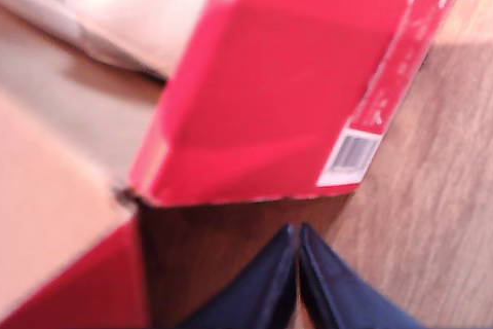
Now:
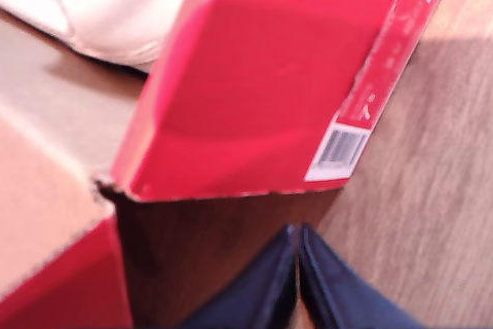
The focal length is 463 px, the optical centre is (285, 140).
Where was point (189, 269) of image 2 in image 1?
[198, 274]
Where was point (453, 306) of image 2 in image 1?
[464, 313]
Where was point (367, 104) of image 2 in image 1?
[379, 109]
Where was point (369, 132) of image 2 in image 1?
[380, 137]
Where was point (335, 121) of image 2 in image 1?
[347, 127]
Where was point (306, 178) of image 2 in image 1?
[318, 183]
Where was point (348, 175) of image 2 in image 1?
[359, 180]
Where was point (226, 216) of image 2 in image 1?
[236, 220]
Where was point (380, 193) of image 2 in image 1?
[390, 199]
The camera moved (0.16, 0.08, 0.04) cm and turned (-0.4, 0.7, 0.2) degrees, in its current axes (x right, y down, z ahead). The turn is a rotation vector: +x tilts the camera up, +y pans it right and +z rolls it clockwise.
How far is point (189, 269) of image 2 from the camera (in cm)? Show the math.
Same point in image 1: (198, 274)
Lens distortion: small
With the camera's turn undone = (198, 274) rotated by (0.4, -0.7, -0.2) degrees = (193, 271)
Disparity in x = 193 − 189 = 4 px, too small to triangulate
Depth by eye ≈ 21.1 cm
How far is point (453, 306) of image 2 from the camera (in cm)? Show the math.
Same point in image 1: (464, 313)
Lens distortion: small
With the camera's turn undone = (464, 313) rotated by (0.4, -0.7, -0.2) degrees = (458, 308)
Disparity in x = 458 − 453 = 5 px, too small to triangulate
Depth by eye ≈ 15.8 cm
